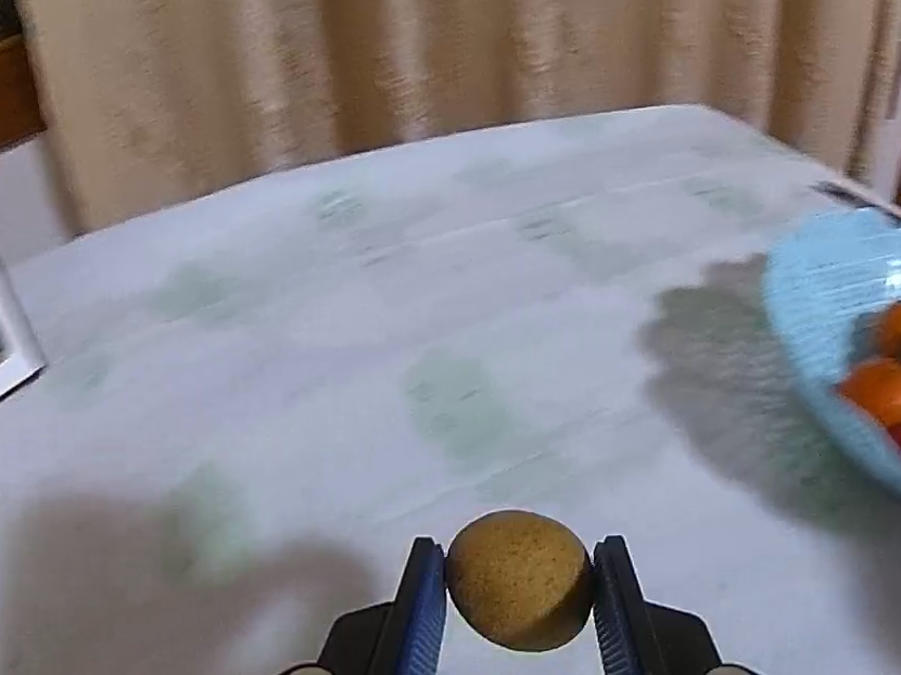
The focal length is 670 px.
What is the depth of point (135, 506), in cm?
24.9
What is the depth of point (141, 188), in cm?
58.9
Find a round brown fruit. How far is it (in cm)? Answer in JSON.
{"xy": [519, 596], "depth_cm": 10.9}
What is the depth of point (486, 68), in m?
0.687
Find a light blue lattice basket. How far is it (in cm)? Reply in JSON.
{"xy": [832, 279], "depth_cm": 31.6}
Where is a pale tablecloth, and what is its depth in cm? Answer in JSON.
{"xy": [306, 344], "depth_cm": 32.6}
